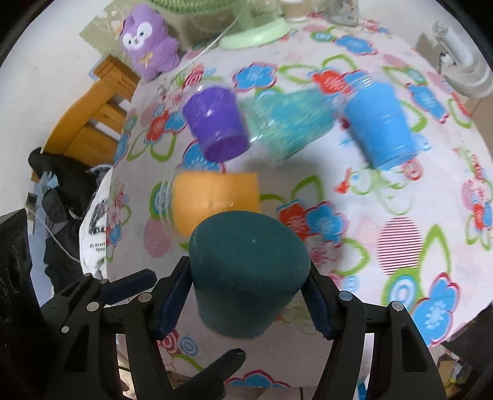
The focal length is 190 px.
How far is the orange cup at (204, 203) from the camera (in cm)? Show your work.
Actual span ≈ 7.4 cm
Edge pixels: (171, 204), (259, 202)
Apparent span = √((259 − 171)² + (204 − 202)²) = 88 px
Distance from the camera = focal length × actual span / apparent span = 190 × 7.4 / 88 = 16.0 cm
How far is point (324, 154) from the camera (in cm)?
18.8
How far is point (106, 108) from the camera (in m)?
0.45
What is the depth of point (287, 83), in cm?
22.6
